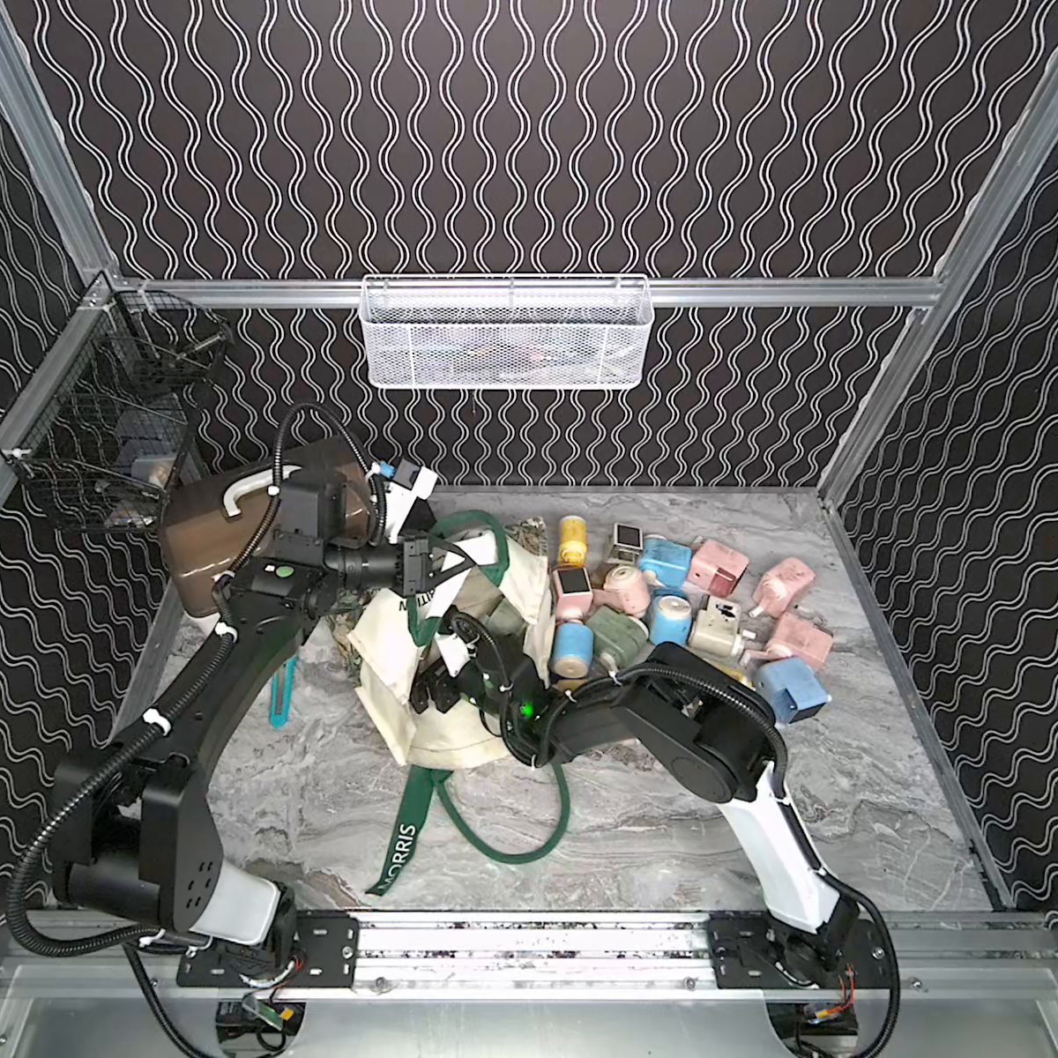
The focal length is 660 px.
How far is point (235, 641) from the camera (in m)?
0.534
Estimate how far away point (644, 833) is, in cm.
85.3
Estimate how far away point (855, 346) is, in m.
1.032
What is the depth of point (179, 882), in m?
0.436
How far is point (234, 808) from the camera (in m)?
0.869
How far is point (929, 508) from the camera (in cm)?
98.4
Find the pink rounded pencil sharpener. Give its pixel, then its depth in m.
(779, 588), 1.005 m
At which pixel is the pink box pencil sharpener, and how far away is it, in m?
(715, 566), 1.055 m
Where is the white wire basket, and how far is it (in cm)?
(524, 326), 61.0 cm
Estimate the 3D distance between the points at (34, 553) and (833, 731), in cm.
108.4
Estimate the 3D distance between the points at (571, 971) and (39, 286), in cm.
104.5
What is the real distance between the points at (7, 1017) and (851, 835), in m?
1.013
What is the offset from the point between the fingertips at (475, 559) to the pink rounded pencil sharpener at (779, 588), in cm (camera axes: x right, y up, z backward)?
46.2, -4.4, -24.5
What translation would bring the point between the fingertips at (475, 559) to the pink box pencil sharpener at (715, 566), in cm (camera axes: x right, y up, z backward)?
38.1, -1.1, -29.5
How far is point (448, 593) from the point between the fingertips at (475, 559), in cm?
5.1
